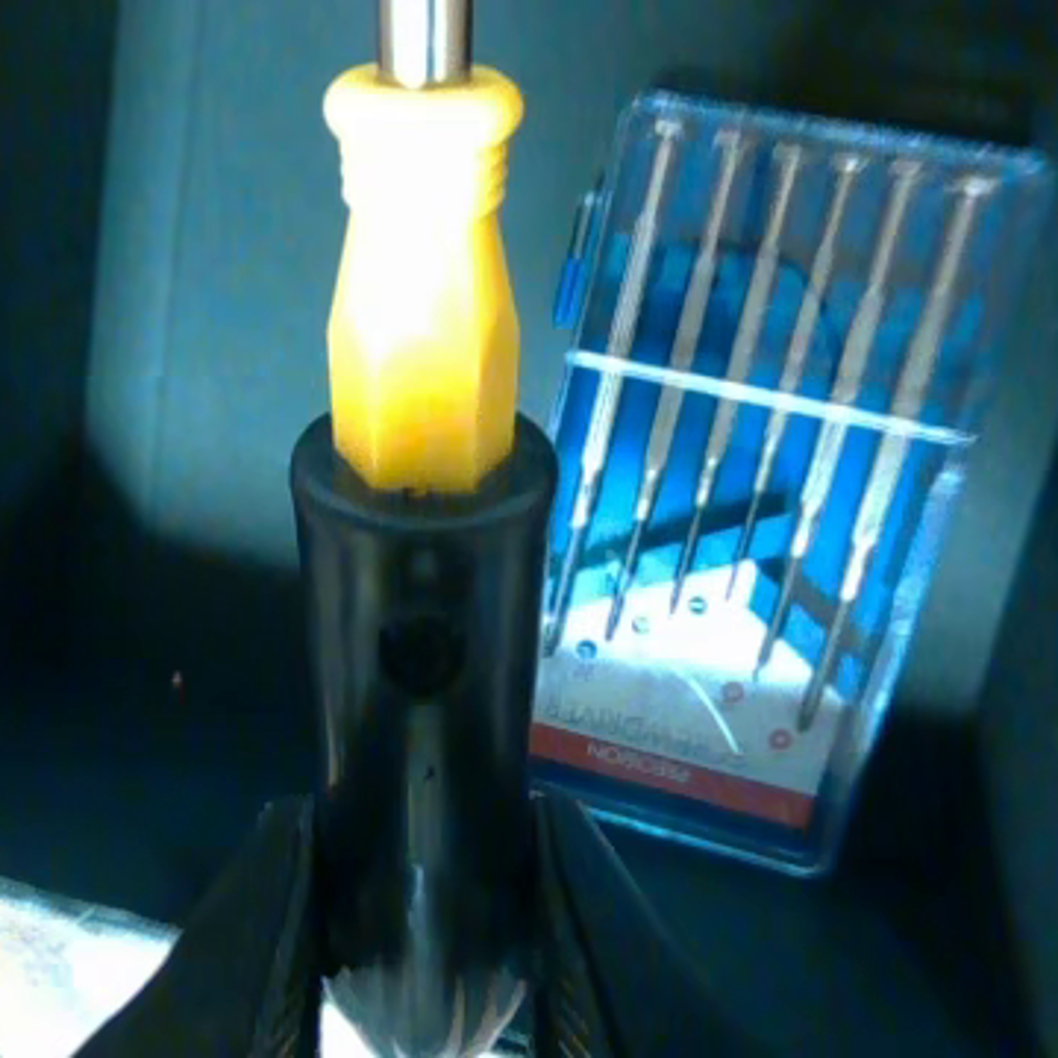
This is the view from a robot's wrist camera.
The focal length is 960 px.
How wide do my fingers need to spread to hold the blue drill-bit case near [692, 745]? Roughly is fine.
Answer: Probably around 74 millimetres.
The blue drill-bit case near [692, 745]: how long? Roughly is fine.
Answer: I'd guess 136 millimetres.
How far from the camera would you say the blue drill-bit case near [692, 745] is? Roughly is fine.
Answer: Somewhere near 193 millimetres.
